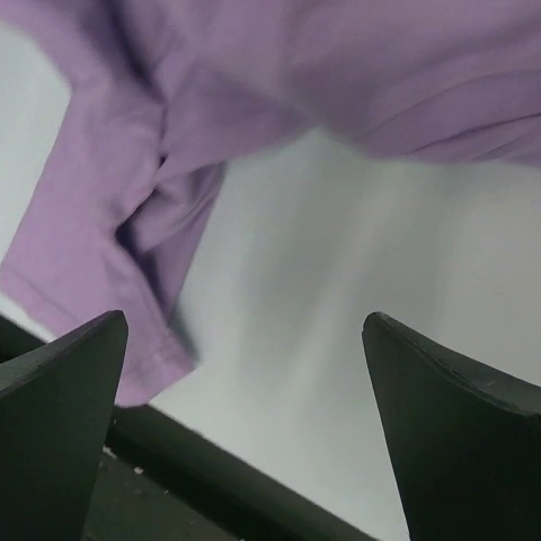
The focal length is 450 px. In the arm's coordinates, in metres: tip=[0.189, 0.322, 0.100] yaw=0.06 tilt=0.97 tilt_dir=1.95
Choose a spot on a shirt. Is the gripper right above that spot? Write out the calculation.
Shirt: pixel (141, 192)
Going straight down, the gripper lands at: (310, 302)
Gap right in the image ≈ -0.100 m
Gap up in the image ≈ 0.062 m
Image right, in the arm's axes = (cos(yaw), sin(yaw)) = (cos(0.06), sin(0.06)) = (0.998, 0.060)
Image up, in the arm's axes = (-sin(yaw), cos(yaw)) = (-0.060, 0.998)
Move = gap right × image right + gap up × image up = -0.100 × (0.998, 0.060) + 0.062 × (-0.060, 0.998) = (-0.104, 0.056) m
Target = tip + move = (0.189, 0.322) + (-0.104, 0.056) = (0.085, 0.378) m
Distance to move = √((-0.104)² + 0.056²) = 0.118 m
Lined up (within 0.02 m)? 0.118 ≥ 0.02, so no
